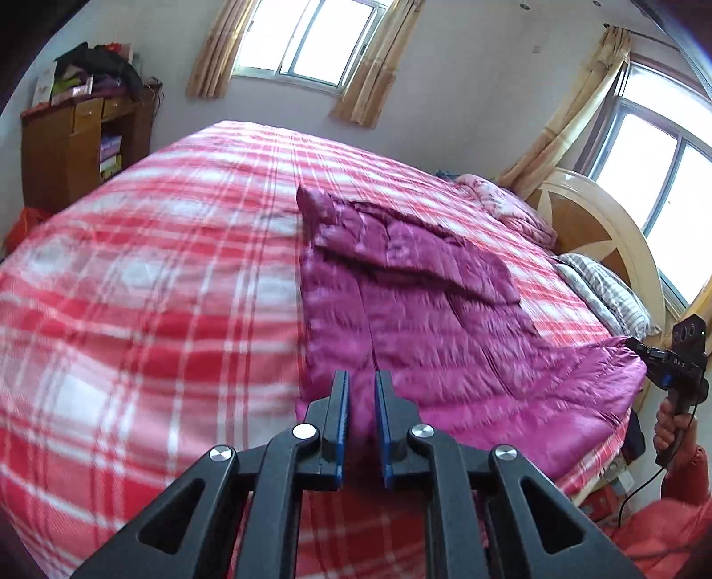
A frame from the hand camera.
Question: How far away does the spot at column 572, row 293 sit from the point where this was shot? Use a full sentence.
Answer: The camera is separated from the spot at column 572, row 293 by 86.3 centimeters.

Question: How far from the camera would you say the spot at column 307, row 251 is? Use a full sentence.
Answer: Seen from the camera, the spot at column 307, row 251 lies at a depth of 32.8 centimeters.

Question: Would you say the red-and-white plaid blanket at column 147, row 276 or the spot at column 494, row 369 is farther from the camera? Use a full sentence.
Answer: Measured from the camera, the farther of the red-and-white plaid blanket at column 147, row 276 and the spot at column 494, row 369 is the spot at column 494, row 369.

